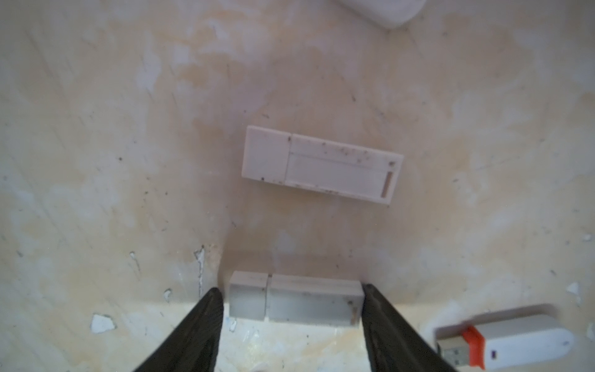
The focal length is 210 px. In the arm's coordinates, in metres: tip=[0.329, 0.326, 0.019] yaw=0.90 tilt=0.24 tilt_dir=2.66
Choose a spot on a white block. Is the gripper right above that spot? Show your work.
White block: at (302, 300)
Going straight down, the gripper lands at: (291, 297)
Offset right in the image ≈ 0.005 m
Offset up in the image ≈ 0.004 m
Image right, in the arm's axes = (cos(yaw), sin(yaw)) = (cos(0.90), sin(0.90)) = (0.622, 0.783)
Image up, in the arm's axes = (-sin(yaw), cos(yaw)) = (-0.783, 0.622)
Move = offset right × image right + offset up × image up = 0.005 × (0.622, 0.783) + 0.004 × (-0.783, 0.622) = (0.000, 0.006) m
Goal = tip + move = (0.329, 0.326) + (0.000, 0.006) = (0.329, 0.332) m
Length of the move = √(0.000² + 0.006²) = 0.006 m
Lined up (within 0.02 m)? 0.006 < 0.02, so yes
